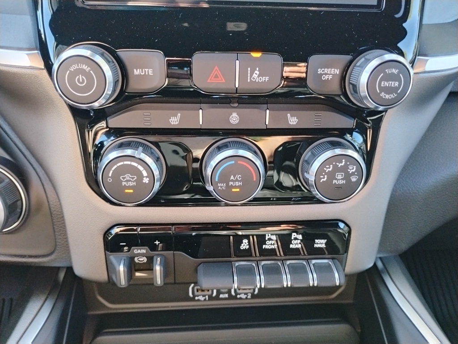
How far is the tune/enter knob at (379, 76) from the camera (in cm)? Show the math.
Edge pixels: (345, 79), (412, 79)
Actual span ~ 4.4 cm
Apparent span = 412 - 345 = 67 px
Focal length ~ 370 px
Depth = focal length * actual span / apparent span = 370 * 4.4 / 67 = 24.3 cm
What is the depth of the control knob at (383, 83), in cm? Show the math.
Edge pixels: (345, 80), (412, 79)
Actual span ~ 4.4 cm
Apparent span = sqrt((412 - 345)**2 + (80 - 79)**2) = 67 px
Depth = focal length * actual span / apparent span = 370 * 4.4 / 67 = 24.3 cm
